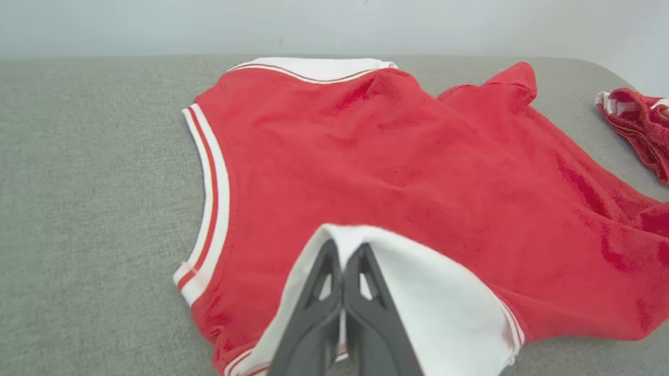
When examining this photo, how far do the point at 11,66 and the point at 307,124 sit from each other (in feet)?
0.742

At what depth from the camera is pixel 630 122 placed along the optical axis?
1.405 ft

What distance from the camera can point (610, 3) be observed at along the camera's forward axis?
748mm

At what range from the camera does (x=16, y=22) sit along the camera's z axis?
16.04 inches

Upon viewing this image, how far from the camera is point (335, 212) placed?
0.808 ft

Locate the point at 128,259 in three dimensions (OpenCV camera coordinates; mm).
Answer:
(-109, 38, 203)

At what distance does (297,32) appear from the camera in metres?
0.544

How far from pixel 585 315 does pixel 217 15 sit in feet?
1.607

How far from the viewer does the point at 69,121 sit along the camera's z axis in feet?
0.847

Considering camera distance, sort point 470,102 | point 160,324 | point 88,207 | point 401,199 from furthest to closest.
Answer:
point 470,102 → point 401,199 → point 88,207 → point 160,324

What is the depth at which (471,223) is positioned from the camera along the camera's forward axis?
263mm

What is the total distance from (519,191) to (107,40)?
0.470 meters

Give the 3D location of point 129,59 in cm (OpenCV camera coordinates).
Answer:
(-16.9, -10.7, 32.5)

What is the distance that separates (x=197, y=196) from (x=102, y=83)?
0.135 meters

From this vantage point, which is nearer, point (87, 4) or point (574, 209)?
point (574, 209)

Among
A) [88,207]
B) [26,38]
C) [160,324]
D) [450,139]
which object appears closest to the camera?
[160,324]

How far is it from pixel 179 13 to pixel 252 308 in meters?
0.404

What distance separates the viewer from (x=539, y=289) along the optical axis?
0.252 meters

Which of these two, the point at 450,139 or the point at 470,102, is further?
the point at 470,102

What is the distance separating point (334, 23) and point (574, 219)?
0.411 m

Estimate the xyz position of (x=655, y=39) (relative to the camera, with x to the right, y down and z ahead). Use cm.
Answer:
(75.6, -35.1, 89.8)

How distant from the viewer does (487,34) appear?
0.688 metres

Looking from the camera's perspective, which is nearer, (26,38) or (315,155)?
(315,155)
